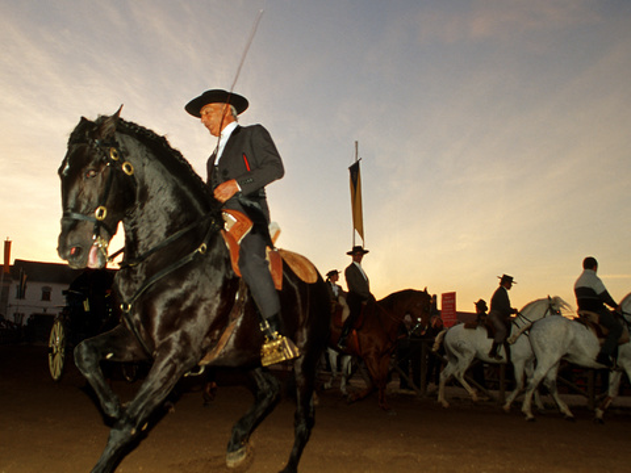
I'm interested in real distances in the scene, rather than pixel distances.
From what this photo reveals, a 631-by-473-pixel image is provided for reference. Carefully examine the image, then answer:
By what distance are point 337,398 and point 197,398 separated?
12.1 feet

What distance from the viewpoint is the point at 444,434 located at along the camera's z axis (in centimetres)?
750

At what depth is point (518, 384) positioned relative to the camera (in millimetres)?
11299

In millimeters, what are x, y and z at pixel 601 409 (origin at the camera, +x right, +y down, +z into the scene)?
(5346, 3244, 9896)

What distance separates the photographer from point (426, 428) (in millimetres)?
7983

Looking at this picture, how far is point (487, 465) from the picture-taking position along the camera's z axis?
18.1ft

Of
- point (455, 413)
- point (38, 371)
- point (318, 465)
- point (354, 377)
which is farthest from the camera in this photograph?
point (354, 377)

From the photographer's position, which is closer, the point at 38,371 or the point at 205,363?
the point at 205,363

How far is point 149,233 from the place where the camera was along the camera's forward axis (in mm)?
3889

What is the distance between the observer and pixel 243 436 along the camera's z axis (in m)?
4.69

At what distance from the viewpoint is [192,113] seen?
4872 millimetres

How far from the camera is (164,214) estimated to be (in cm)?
398

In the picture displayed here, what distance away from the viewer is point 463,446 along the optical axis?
6.61 m

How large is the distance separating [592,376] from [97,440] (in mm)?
11116

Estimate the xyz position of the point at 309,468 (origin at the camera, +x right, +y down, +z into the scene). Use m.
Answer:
(-0.06, 2.25, 4.93)

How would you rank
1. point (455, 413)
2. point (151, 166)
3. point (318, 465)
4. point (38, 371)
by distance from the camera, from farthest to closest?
point (38, 371) → point (455, 413) → point (318, 465) → point (151, 166)

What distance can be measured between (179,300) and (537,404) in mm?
11043

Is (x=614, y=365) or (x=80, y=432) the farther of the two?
(x=614, y=365)

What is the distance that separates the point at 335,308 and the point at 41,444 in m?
6.12

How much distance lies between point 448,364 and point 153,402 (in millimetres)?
10961

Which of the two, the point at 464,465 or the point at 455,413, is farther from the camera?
the point at 455,413

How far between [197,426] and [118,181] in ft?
14.4

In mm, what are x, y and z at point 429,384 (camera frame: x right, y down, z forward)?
(3556, 4655, 16257)
